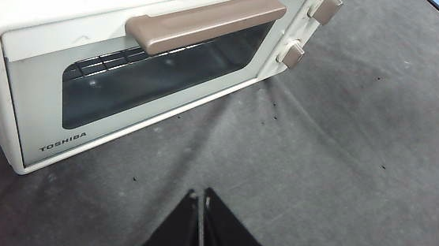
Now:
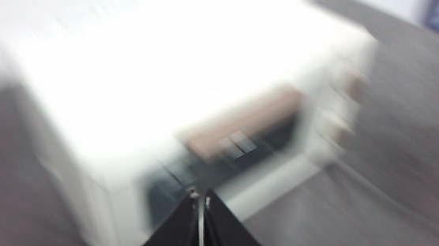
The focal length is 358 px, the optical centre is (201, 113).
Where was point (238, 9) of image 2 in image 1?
out of view
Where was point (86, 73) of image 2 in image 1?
out of view
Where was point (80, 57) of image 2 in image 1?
out of view
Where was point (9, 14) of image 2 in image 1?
out of view
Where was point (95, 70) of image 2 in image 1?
out of view
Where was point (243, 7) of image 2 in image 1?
out of view
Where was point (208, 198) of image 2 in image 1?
on the gripper
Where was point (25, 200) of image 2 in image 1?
out of view
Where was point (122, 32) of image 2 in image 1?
out of view
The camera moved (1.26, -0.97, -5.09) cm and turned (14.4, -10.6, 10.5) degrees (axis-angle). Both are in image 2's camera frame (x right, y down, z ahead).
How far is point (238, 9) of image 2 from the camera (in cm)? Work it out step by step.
In image 1: out of view, so can't triangulate
Estimated depth ≈ 44.8 cm
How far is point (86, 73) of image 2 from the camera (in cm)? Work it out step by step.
In image 1: out of view, so can't triangulate
Estimated depth ≈ 33.2 cm
